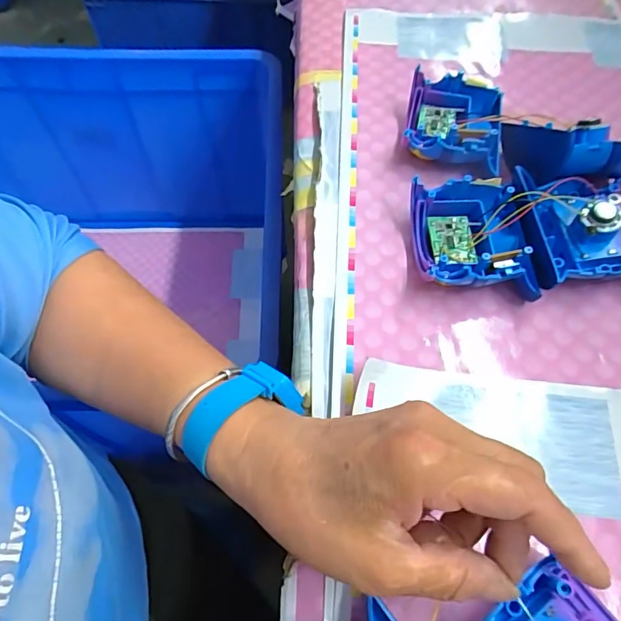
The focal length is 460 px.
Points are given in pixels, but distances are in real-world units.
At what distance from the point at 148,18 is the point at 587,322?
4.456ft

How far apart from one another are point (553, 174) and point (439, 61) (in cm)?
18.4

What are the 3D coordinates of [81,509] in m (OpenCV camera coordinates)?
(-0.113, 0.099, 0.226)

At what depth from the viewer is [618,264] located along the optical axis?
310 mm

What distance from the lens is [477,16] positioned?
18.68 inches

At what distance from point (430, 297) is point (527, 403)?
0.304ft

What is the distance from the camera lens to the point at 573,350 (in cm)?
30.8

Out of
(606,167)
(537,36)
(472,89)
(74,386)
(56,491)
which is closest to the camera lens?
(56,491)

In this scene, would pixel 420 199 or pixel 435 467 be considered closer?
pixel 435 467

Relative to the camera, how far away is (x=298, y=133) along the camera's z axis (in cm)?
40.7

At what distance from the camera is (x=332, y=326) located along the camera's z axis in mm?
312

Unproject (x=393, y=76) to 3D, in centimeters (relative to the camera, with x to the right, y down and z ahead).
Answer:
(7.9, -22.2, 43.3)

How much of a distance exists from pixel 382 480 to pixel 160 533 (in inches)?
12.71

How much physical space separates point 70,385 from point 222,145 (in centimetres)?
58.7

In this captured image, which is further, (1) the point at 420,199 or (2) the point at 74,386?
(1) the point at 420,199

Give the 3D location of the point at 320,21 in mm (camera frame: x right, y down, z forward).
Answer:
(10, -298, 471)

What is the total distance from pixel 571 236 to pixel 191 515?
394 millimetres

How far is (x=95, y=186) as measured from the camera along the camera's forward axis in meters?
0.839

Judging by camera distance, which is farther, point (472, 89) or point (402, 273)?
point (472, 89)

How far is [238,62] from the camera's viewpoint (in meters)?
0.615

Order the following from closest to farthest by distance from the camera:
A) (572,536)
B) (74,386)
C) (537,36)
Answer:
(572,536) < (74,386) < (537,36)

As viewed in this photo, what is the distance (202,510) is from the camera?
0.428 meters

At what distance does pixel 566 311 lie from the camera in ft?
1.057
